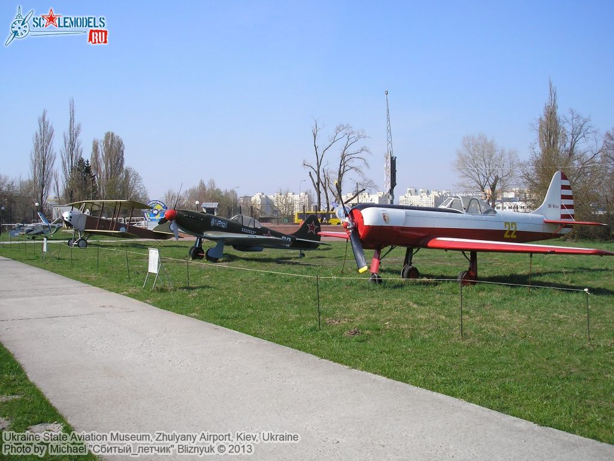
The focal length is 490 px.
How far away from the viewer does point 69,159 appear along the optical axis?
58.9 metres

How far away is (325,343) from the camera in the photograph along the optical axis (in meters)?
7.68

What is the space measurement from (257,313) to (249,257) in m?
13.6

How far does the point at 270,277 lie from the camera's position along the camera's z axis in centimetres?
1554

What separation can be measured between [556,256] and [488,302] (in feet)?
45.4

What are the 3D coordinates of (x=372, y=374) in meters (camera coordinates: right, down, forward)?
(0.83, 1.81, 6.15)

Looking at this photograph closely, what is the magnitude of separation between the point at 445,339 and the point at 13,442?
6003 millimetres

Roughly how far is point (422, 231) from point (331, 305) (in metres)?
5.15

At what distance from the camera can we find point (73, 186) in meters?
58.4

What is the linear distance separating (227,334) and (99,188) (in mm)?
59855

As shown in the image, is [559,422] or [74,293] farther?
[74,293]

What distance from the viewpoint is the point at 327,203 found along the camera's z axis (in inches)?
2648

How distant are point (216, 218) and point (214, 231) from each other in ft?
2.35

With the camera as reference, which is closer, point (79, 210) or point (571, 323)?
point (571, 323)

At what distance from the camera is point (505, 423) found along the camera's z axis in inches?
182

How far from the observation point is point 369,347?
24.3ft

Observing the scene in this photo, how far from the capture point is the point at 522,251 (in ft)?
41.3

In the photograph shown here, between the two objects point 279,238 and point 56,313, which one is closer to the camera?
point 56,313

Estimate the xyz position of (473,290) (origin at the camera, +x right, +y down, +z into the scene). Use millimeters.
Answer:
(4304, 1538, 12562)

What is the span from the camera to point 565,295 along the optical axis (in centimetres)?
1151

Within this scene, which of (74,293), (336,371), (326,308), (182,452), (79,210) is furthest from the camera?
(79,210)

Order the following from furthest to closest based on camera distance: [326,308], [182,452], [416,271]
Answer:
[416,271], [326,308], [182,452]

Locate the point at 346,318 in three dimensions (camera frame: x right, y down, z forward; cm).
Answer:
(77, 170, 945)
